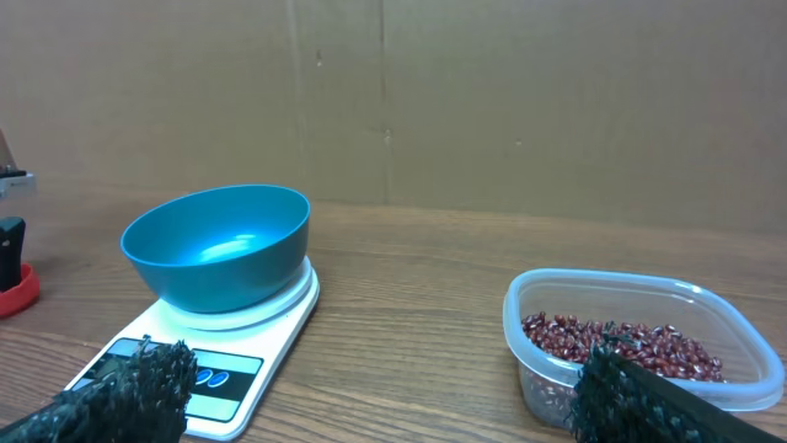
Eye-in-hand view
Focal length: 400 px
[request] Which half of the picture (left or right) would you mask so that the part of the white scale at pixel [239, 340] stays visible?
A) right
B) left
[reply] A
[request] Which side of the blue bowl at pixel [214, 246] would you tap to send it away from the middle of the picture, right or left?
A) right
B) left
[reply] A
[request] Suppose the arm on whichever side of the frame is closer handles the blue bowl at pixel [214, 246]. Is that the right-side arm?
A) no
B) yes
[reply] A
